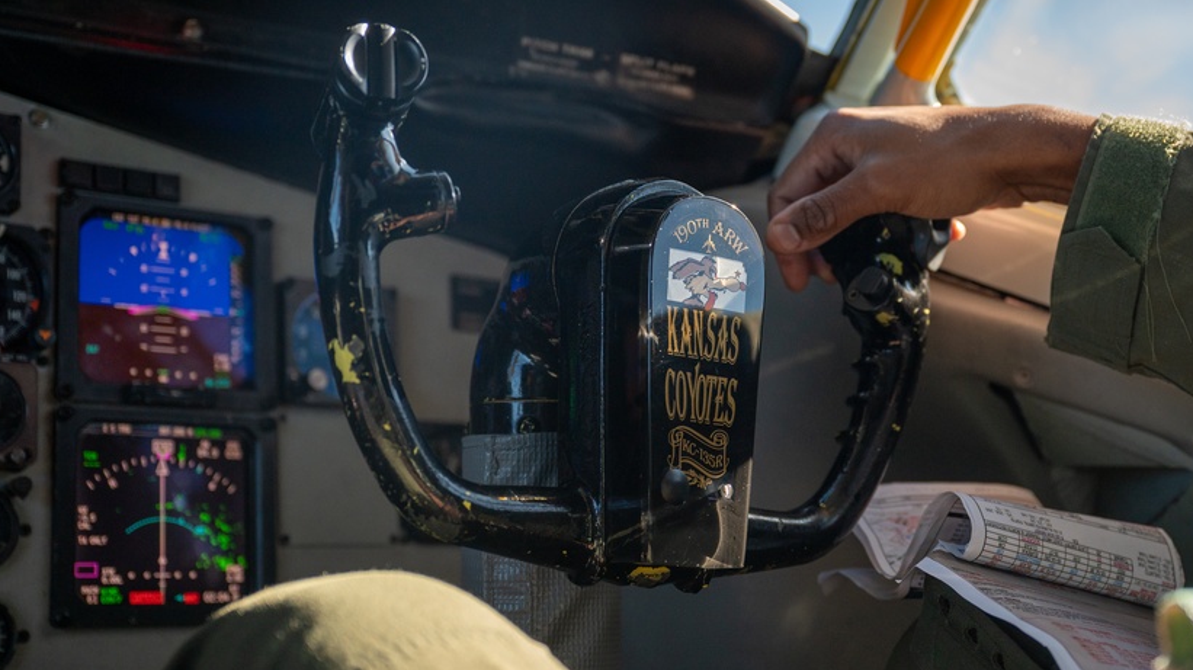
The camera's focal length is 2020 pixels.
- Please give distance of the black control yoke near [608, 346] from the flight suit cuff near [1109, 236].
- 0.278 m
- what is distance between the digital flight display near [156, 521] and the point at [708, 423]
- 0.581 m
- Please estimate how far the point at [1062, 384] lies from the flight checklist booklet near [1035, 582].
- 0.409 m
- What is the direct line distance between the point at [493, 446] and the point at [574, 464]?
- 0.053 m
- Looking at this photo, what's the depth of the black control yoke?
- 0.981 m
